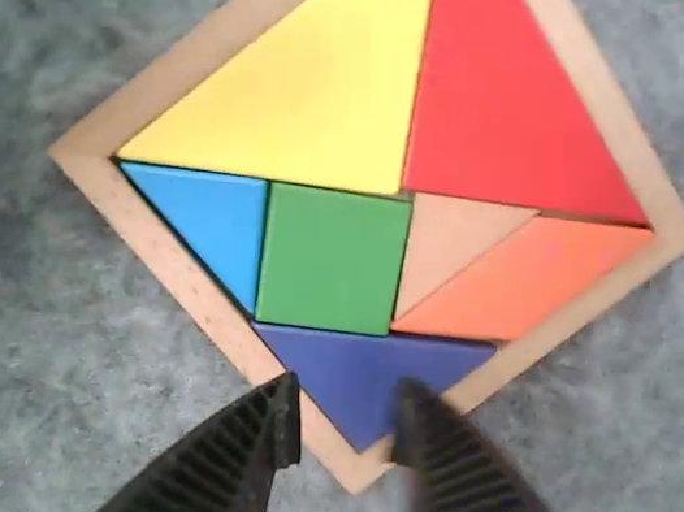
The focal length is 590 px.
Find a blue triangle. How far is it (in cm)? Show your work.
Pixel: (213, 209)
Edges: (184, 239), (251, 179)
Span in pixels = √((251 − 184)² + (239 − 179)²) = 90 px
Actual span ≈ 2.2 cm
Depth = focal length × actual span / span in pixels = 590 × 2.2 / 90 = 14.4 cm
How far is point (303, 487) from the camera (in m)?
0.177
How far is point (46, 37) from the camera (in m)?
0.140
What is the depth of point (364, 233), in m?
0.151
